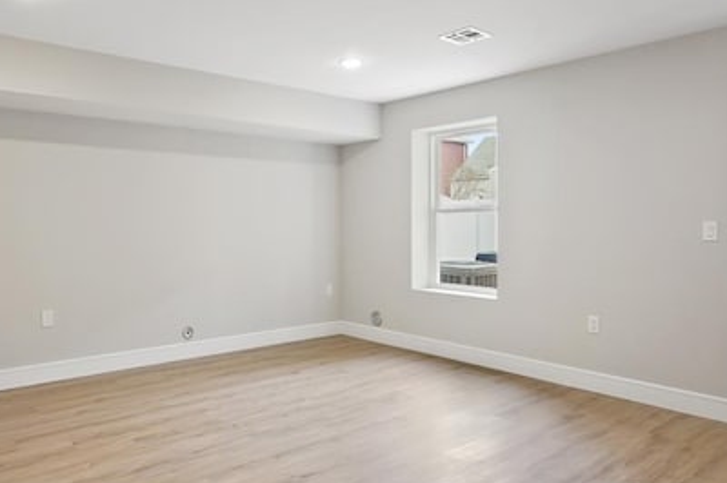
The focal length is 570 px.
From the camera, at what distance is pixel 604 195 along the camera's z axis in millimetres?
4526

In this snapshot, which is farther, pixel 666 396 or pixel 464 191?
pixel 464 191

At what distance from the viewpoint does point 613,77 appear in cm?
443

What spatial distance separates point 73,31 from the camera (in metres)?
3.60

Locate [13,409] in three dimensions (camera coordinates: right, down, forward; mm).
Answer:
(-2457, 1179, 3820)

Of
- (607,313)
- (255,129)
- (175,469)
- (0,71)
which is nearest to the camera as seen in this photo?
(175,469)

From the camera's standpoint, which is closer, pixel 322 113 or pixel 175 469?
pixel 175 469

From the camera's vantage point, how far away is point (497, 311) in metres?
5.23

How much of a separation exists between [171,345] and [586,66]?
14.1 feet

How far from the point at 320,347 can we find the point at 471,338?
1556mm

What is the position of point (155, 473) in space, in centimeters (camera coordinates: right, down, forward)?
(-110, 121, 295)

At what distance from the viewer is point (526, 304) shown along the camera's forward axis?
16.5 feet

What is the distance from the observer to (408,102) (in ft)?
19.4

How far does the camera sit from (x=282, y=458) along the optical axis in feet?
10.5

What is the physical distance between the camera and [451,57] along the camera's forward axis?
14.7 ft

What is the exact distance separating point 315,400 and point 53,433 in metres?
1.76

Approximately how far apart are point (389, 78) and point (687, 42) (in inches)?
87.7

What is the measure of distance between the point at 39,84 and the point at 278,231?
2.89 metres

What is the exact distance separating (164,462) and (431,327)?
323 cm

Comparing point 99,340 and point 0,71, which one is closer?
point 0,71

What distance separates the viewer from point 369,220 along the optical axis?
252 inches

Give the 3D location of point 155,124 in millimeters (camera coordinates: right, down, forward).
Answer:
(-1932, -1086, 5038)

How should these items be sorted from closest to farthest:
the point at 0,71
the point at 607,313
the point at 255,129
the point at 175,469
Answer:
the point at 175,469
the point at 0,71
the point at 607,313
the point at 255,129
